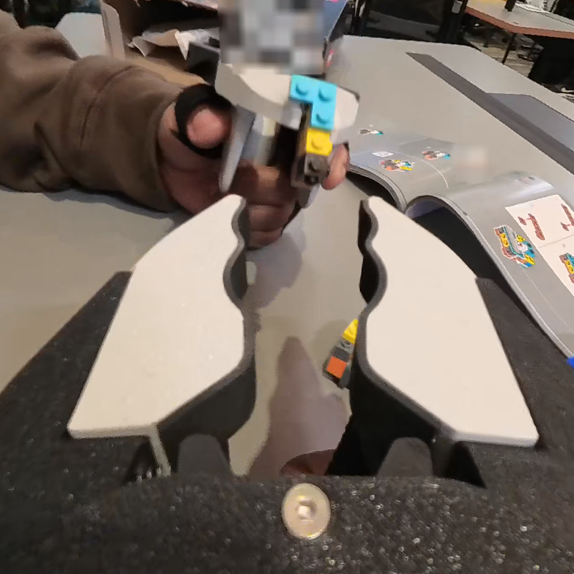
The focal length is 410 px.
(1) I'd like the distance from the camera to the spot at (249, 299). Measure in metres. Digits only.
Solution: 0.247
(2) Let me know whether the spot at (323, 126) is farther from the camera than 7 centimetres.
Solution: Yes.
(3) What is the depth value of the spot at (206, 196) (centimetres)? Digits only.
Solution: 25.3
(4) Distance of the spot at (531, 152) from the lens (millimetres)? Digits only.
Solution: 436
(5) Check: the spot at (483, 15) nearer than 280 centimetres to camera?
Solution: Yes.
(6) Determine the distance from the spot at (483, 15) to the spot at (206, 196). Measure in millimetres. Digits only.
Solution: 2467
